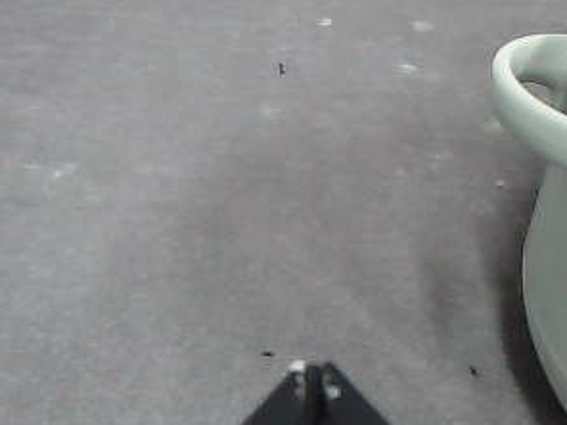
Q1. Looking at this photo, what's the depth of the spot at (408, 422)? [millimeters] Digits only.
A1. 281

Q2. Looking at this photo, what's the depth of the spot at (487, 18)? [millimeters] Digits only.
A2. 592

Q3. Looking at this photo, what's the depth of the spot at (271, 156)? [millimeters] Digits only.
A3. 421

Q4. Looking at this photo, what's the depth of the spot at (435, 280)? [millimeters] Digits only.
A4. 344

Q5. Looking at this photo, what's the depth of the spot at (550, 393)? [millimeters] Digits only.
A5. 294

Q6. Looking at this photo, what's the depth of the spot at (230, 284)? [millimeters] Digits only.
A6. 337

